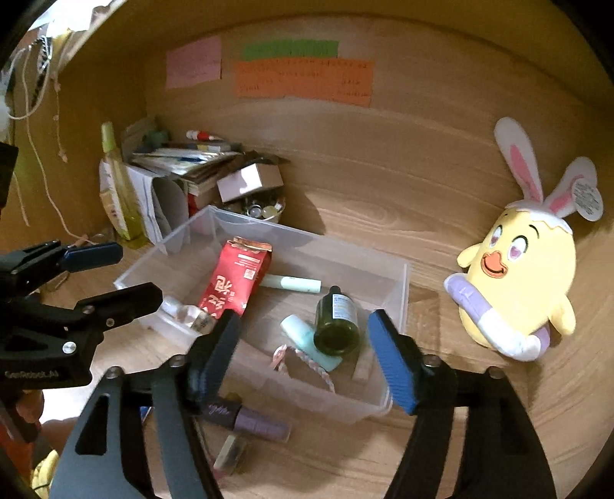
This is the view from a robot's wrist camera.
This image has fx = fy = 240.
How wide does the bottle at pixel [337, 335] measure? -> 4 centimetres
